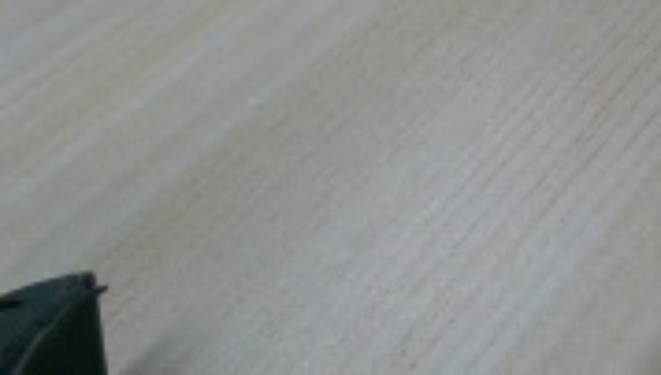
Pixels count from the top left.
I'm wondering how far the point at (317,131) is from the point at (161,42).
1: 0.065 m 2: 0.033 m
2: 0.033 m
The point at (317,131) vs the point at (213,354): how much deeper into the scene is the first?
0.020 m
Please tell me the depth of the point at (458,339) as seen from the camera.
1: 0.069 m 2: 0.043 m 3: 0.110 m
3: 0.110 m
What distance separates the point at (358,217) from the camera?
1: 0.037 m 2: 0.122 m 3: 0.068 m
2: 0.122 m
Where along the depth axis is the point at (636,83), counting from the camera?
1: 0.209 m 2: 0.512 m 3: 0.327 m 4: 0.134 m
4: 0.134 m
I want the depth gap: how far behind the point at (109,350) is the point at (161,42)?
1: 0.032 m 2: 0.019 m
1: 0.032 m
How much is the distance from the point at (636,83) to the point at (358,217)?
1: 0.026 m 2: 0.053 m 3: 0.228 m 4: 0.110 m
2: 0.053 m
